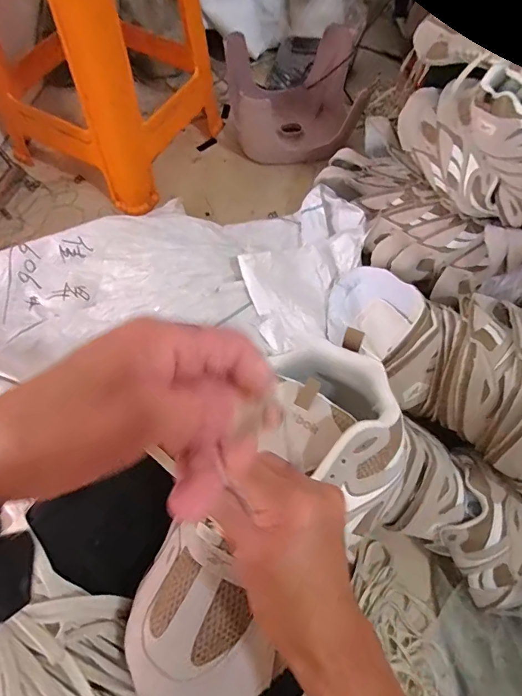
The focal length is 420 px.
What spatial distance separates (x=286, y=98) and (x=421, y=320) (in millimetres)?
706

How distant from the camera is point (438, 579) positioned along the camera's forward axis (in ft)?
2.119

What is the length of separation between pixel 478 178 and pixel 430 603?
676mm

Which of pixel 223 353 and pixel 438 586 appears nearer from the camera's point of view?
pixel 223 353

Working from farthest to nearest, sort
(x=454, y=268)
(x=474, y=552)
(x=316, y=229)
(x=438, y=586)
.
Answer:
(x=316, y=229) → (x=454, y=268) → (x=438, y=586) → (x=474, y=552)

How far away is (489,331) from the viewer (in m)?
0.591

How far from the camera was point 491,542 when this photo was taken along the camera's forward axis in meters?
0.557

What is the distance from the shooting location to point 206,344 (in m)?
0.167

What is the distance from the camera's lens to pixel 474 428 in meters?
0.571

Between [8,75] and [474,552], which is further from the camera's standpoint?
[8,75]

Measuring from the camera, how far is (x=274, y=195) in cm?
99.9

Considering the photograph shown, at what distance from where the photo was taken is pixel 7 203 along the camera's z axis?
0.889m

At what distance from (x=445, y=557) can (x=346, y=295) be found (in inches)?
18.67

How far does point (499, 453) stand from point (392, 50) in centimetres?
108.9

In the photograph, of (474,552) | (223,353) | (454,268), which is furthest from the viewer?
(454,268)

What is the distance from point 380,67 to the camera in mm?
1151

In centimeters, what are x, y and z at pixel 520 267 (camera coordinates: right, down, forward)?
(44.4, -13.8, 72.3)

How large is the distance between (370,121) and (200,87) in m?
0.365

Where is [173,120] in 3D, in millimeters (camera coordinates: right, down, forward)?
(-175, -457, 848)

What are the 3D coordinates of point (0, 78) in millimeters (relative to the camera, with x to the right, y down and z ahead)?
(-539, -559, 875)

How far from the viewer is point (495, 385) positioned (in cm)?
53.8

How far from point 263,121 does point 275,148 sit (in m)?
0.173
